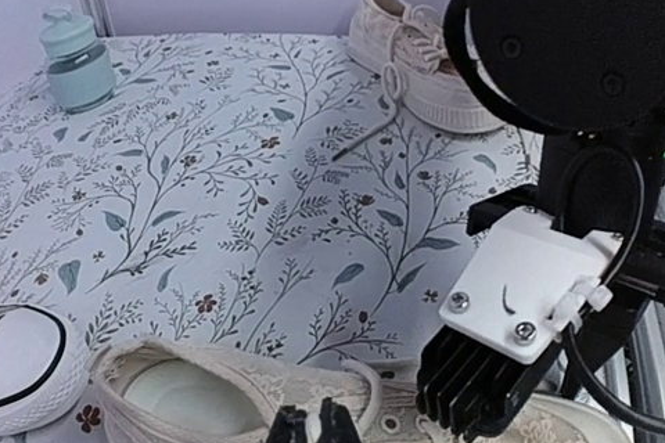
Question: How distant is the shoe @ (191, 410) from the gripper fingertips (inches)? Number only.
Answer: 4.6

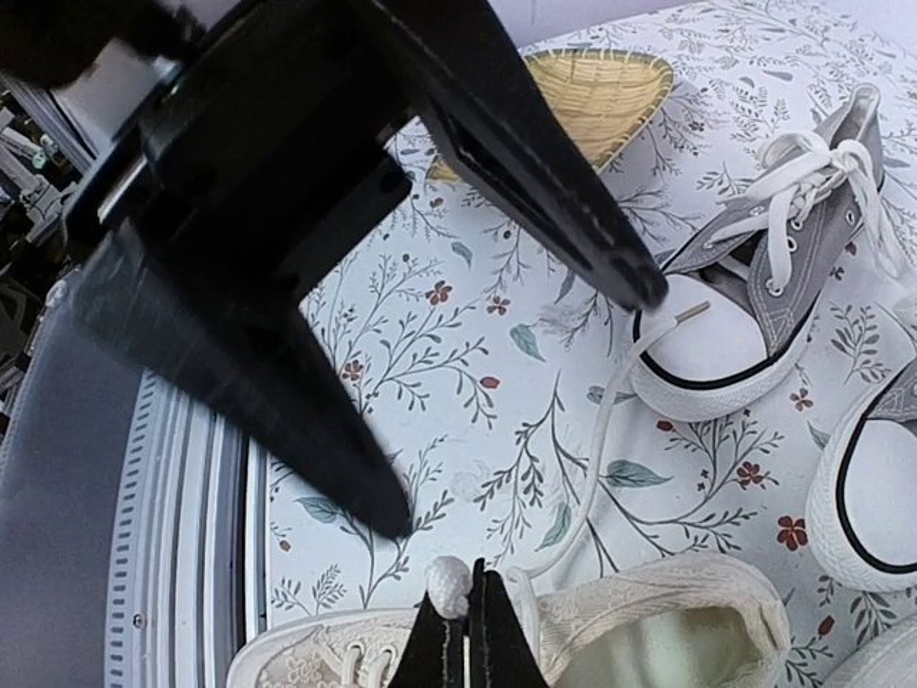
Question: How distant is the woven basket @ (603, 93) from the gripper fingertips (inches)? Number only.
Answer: 16.5

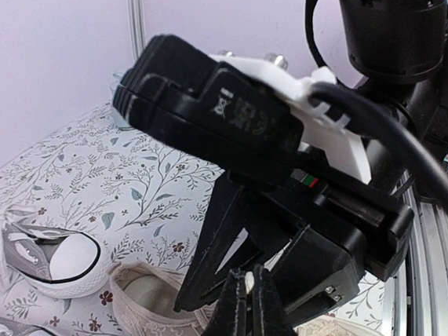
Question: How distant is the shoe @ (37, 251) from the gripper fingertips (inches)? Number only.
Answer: 10.1

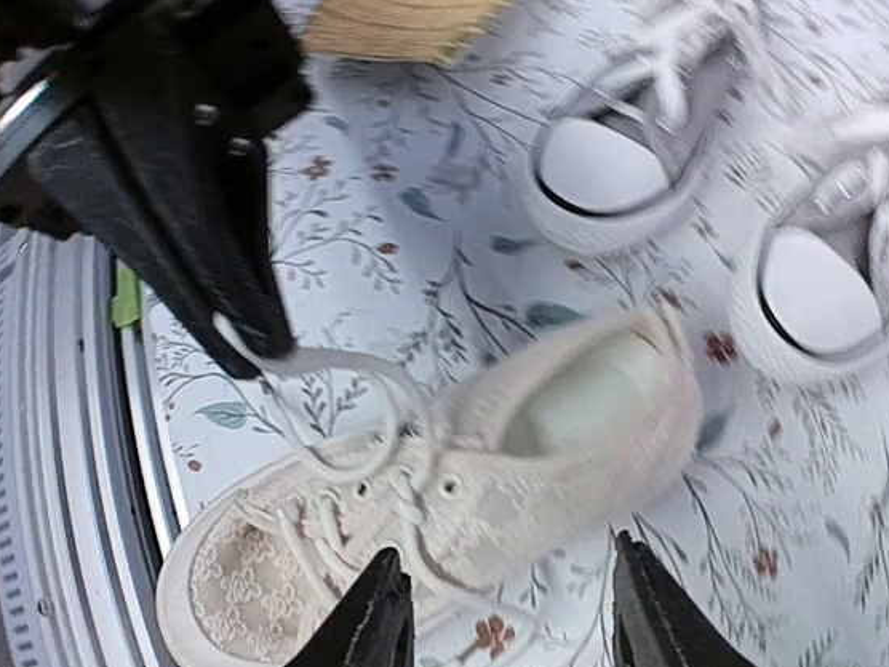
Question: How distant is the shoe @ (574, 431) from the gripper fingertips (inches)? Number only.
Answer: 3.4

